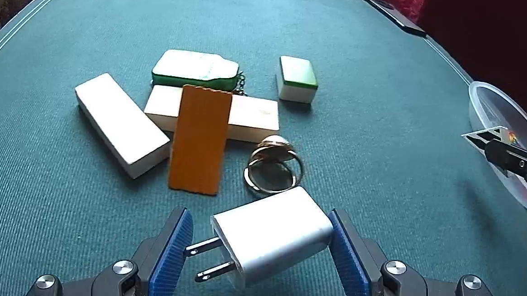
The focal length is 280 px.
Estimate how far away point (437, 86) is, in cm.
32.6
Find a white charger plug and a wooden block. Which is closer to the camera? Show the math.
White charger plug: pixel (268, 235), depth ≈ 10.3 cm
Wooden block: pixel (200, 135), depth ≈ 15.7 cm
Comparison: 10.3 < 15.7
Closer to the camera: white charger plug
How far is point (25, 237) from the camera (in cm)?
11.2
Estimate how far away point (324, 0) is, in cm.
45.6
